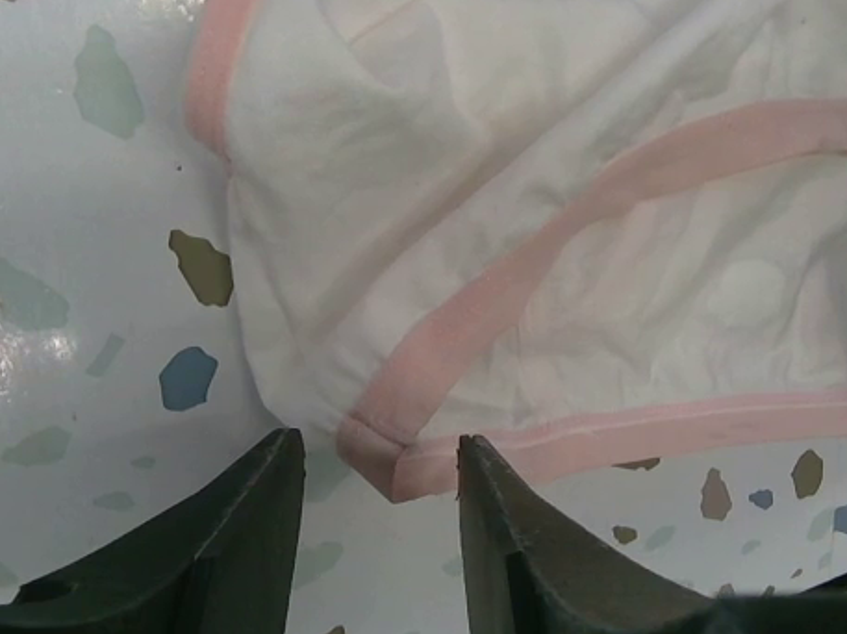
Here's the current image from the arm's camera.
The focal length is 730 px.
- How far are the pincers' tips from the garment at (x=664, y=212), in cm?
= 10.4
